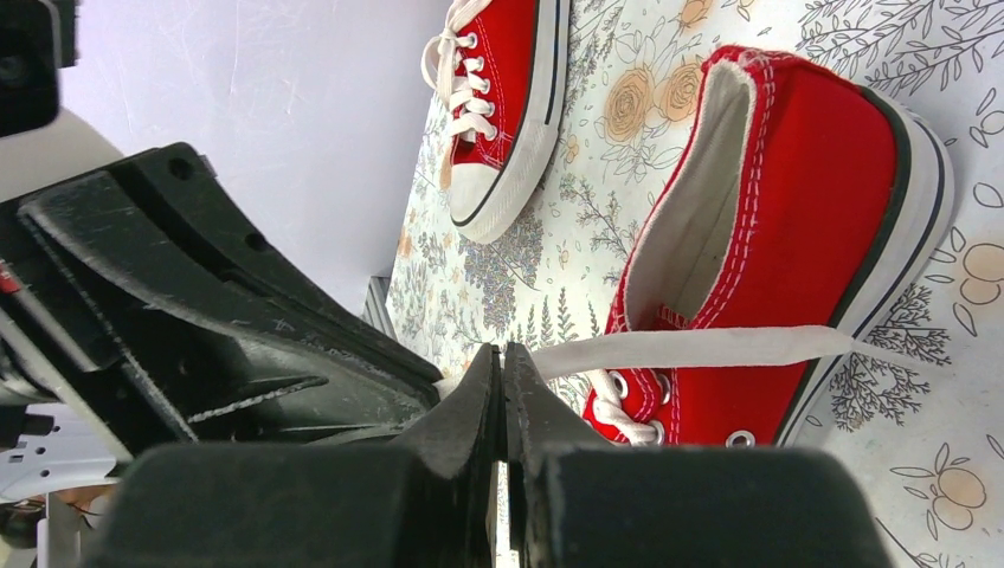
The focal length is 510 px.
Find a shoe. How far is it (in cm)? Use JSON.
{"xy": [796, 225], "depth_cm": 13.0}
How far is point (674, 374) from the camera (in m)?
0.159
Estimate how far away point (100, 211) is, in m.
0.140
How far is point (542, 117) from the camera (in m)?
0.323
